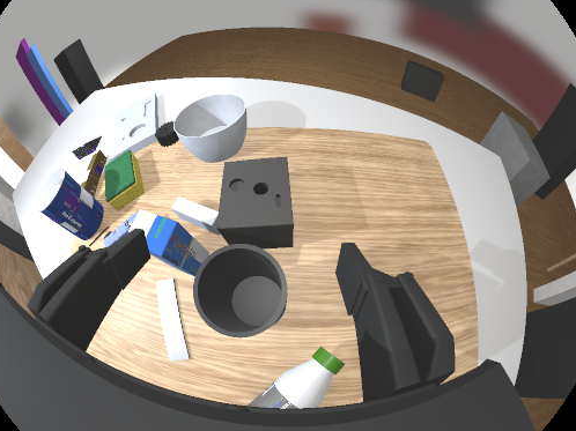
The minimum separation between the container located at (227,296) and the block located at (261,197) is 0.027 m.
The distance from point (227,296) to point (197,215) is 0.098 m.
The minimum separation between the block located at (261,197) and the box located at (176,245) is 0.028 m.
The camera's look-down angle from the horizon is 62°.
